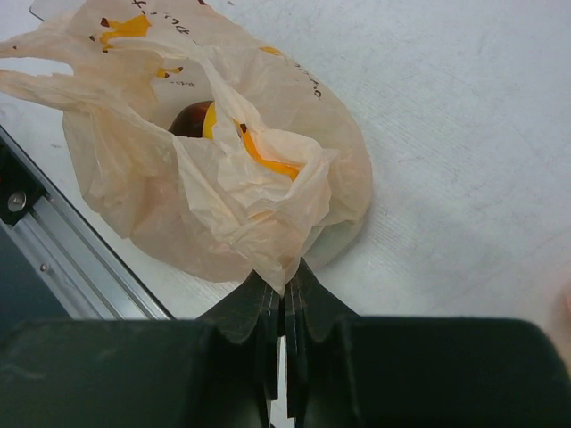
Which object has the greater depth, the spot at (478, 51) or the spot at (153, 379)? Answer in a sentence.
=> The spot at (478, 51) is further away.
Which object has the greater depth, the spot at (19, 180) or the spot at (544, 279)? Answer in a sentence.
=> The spot at (19, 180) is further away.
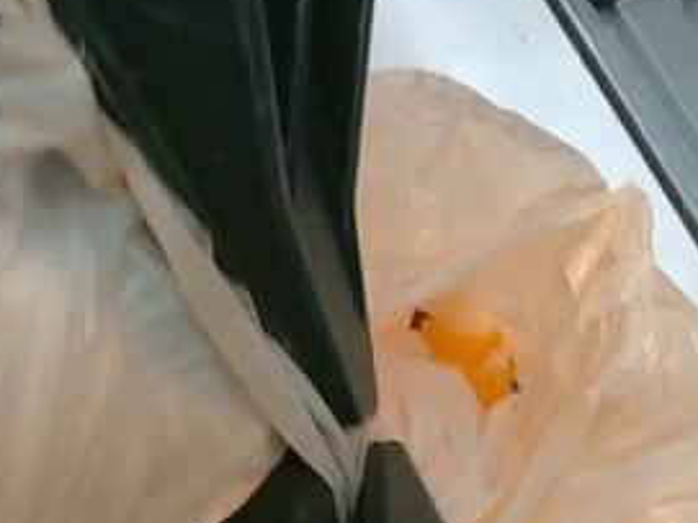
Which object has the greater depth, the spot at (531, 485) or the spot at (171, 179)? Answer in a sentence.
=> The spot at (531, 485) is further away.
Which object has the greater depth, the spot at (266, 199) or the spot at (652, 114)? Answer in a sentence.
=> The spot at (652, 114) is further away.
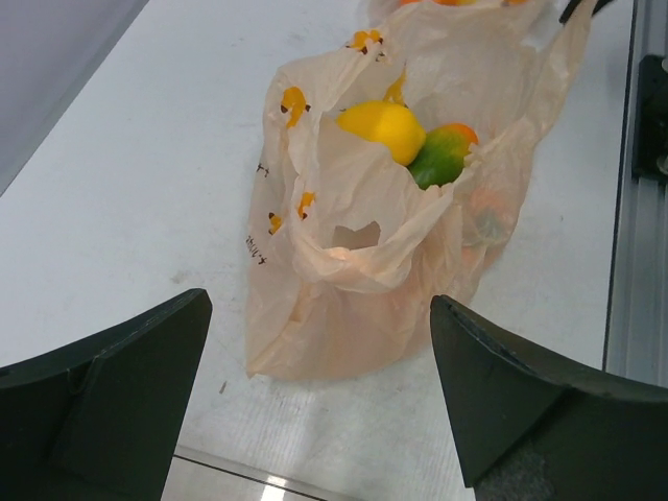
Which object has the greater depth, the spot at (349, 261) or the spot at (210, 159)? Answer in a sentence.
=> The spot at (210, 159) is further away.
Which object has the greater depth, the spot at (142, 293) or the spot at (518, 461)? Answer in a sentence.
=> The spot at (142, 293) is further away.
